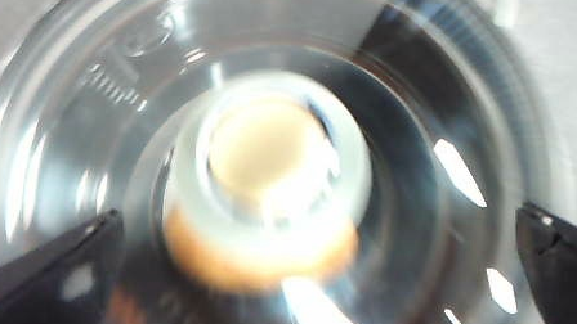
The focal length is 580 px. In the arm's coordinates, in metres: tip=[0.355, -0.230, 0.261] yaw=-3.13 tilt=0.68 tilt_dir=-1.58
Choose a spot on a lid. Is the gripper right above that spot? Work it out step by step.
Lid: pixel (304, 120)
Spot straight below the gripper: (318, 253)
Error right in the image ≈ -0.005 m
Error up in the image ≈ 0.040 m
Image right, in the arm's axes = (cos(yaw), sin(yaw)) = (cos(-3.13), sin(-3.13)) = (-1.000, -0.012)
Image up, in the arm's axes = (-sin(yaw), cos(yaw)) = (0.012, -1.000)
Move = error right × image right + error up × image up = -0.005 × (-1.000, -0.012) + 0.040 × (0.012, -1.000) = (0.005, -0.040) m
New position = tip + move = (0.355, -0.230) + (0.005, -0.040) = (0.360, -0.270) m
Distance to move = √(0.005² + (-0.040)²) = 0.040 m
Lined up (within 0.02 m)? 0.040 ≥ 0.02, so no
